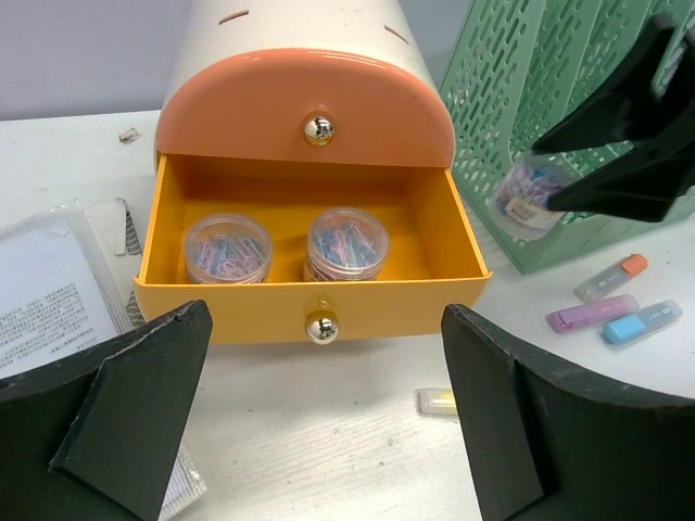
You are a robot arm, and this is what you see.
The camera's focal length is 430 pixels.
From the camera's view, relative to the small chrome knob at [319, 130], the yellow drawer at [436, 268] is on the right.
compared to the yellow drawer at [436, 268], the drawer knob at [321, 328] is more to the left in this shot.
Toward the yellow drawer at [436, 268], the small chrome knob at [319, 130] must move in the image in this vertical direction: down.
